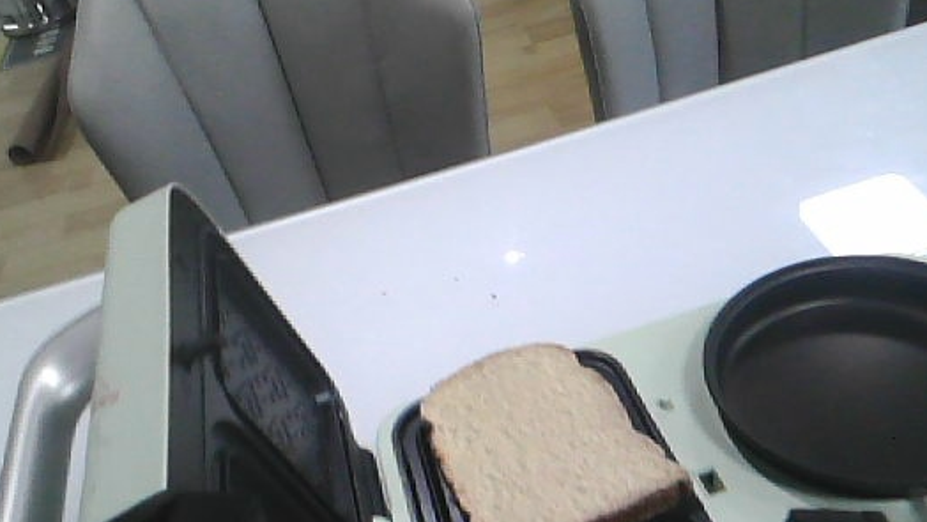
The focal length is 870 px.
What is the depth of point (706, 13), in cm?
122.0
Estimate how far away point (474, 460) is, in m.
0.444
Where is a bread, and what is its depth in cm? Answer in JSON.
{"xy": [549, 466], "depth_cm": 43.2}
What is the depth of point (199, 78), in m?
1.096
